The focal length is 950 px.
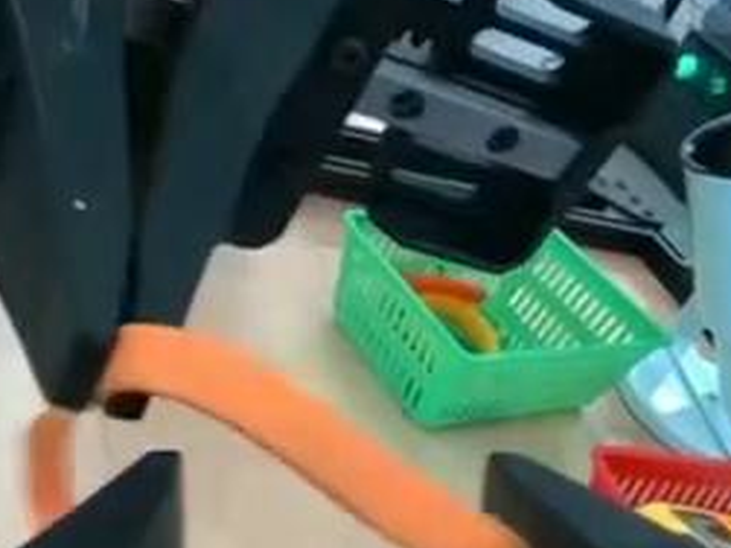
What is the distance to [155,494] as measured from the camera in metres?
0.086

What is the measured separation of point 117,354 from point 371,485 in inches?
1.22

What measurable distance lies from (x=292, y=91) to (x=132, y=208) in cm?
2.9

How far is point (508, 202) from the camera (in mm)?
202

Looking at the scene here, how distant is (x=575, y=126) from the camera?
0.191 metres

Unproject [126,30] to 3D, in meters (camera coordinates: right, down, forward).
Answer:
(-0.032, -0.032, 0.125)

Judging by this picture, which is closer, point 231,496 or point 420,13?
point 420,13

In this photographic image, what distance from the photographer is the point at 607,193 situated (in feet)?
2.486

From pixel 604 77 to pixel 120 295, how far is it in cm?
11.6

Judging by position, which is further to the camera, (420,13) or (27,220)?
(420,13)

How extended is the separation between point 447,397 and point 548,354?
2.12 inches

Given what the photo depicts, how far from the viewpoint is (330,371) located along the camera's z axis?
1.519 feet

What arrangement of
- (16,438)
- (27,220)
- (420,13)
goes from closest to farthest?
(27,220) → (420,13) → (16,438)

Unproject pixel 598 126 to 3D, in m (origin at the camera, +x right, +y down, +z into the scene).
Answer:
(0.044, -0.028, 0.192)

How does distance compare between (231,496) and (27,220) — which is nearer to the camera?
(27,220)

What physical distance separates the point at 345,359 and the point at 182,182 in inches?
14.54

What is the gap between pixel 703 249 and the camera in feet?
1.660

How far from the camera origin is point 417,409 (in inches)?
17.72

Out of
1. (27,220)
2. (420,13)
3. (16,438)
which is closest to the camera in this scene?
(27,220)

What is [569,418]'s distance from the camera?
1.686ft

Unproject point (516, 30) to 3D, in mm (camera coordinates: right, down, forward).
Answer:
(27, -44, 178)

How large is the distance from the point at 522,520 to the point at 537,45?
4.27 inches

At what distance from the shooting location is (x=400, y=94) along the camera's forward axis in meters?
0.175
